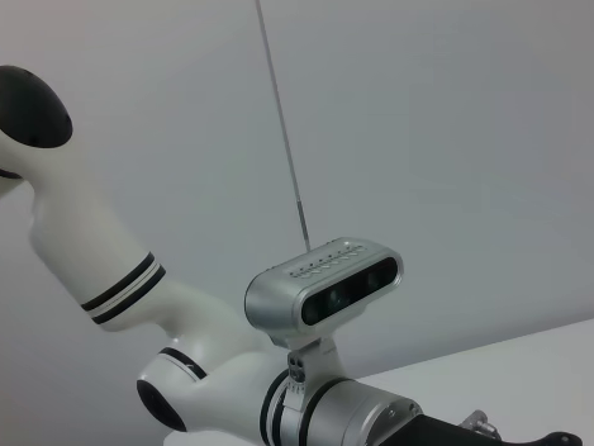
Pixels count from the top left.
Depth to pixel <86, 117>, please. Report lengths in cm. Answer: 81.2 centimetres
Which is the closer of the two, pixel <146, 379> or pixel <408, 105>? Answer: Pixel <146, 379>
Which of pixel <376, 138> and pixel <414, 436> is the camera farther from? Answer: Pixel <376, 138>
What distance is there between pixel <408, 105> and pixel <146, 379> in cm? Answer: 45.9 centimetres
